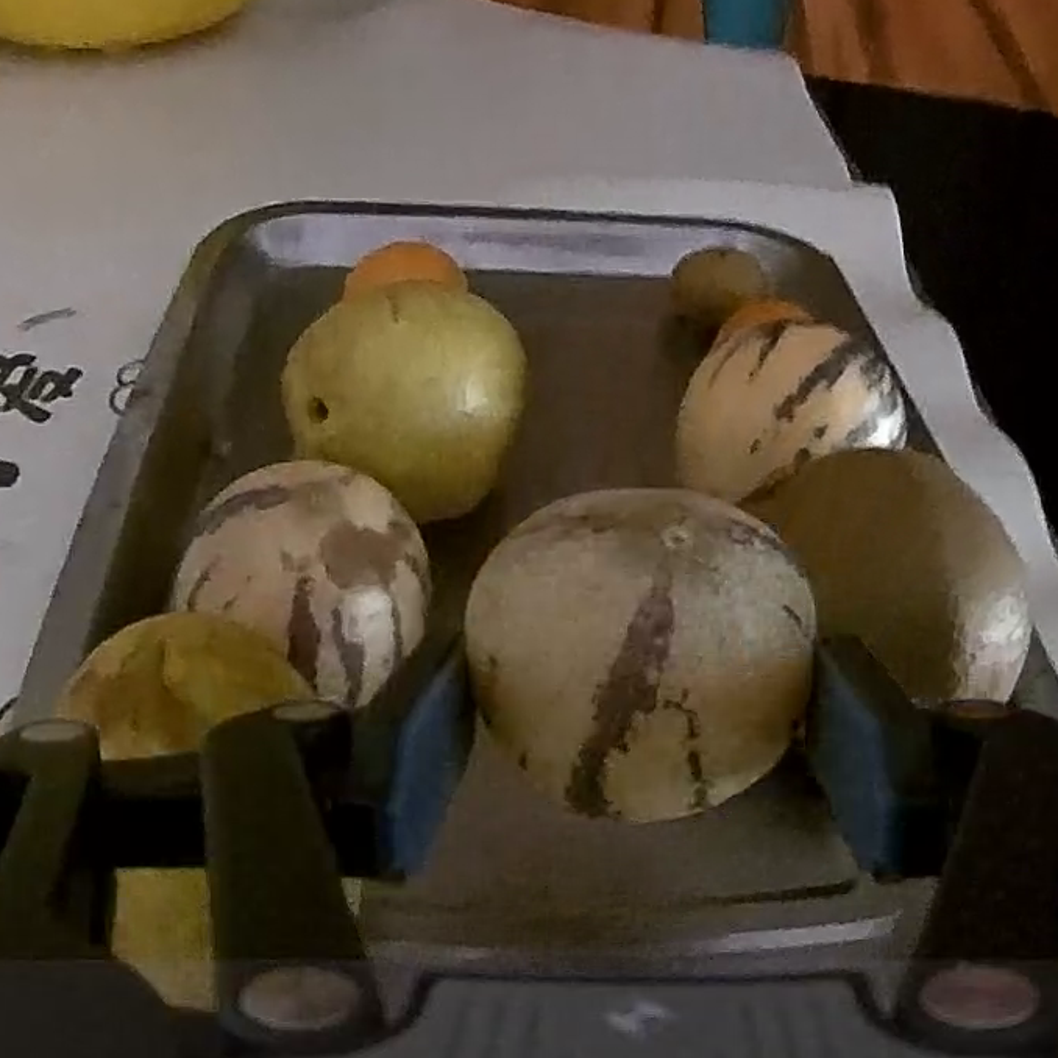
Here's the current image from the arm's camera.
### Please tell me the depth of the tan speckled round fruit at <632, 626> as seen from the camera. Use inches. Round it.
6 inches

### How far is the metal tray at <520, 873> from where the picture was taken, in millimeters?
191 millimeters

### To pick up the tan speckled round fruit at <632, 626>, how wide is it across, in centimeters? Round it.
5 centimeters

